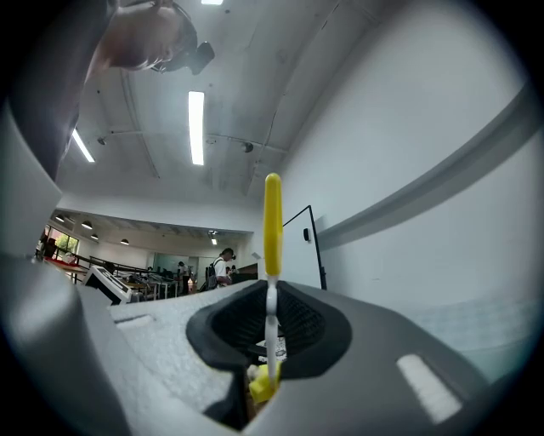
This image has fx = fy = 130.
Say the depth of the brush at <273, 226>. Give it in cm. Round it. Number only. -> 11
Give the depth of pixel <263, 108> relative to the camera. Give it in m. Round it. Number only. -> 1.65
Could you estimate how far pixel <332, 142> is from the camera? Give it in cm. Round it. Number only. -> 120
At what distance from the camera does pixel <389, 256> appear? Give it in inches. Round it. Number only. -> 29
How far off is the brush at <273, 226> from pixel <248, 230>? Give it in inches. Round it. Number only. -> 125
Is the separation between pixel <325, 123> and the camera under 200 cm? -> yep
